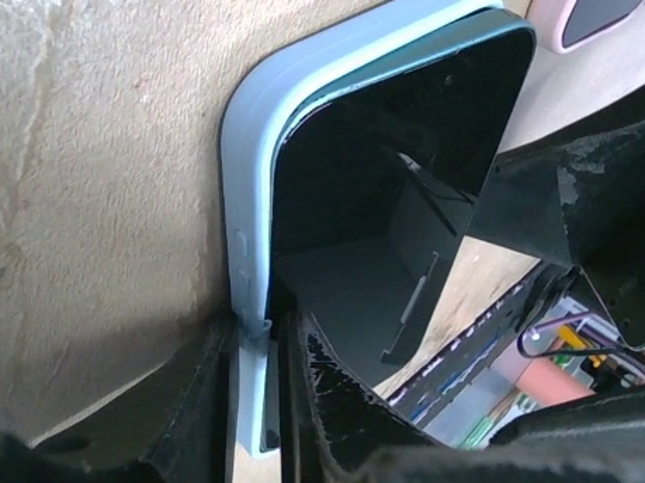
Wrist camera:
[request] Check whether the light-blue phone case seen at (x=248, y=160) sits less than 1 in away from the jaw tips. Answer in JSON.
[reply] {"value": false}
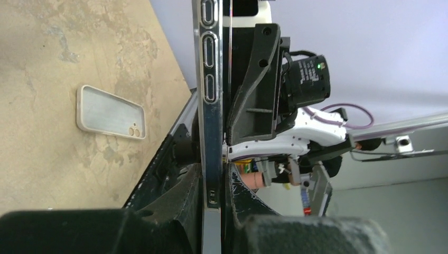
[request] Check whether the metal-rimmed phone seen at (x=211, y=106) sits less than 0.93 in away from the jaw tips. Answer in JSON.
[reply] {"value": false}
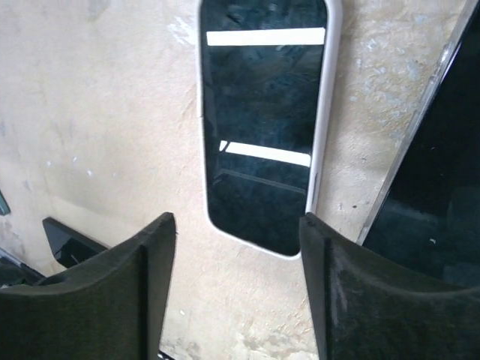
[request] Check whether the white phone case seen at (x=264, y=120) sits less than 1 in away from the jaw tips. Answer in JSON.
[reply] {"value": false}
